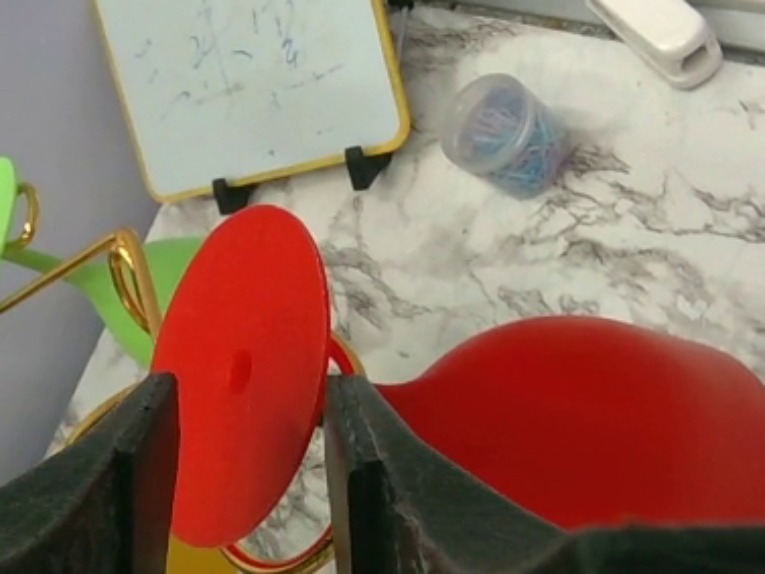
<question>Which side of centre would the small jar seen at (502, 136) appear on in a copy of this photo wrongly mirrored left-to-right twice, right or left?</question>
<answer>right</answer>
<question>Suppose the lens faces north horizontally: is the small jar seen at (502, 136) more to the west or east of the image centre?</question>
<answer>east</answer>
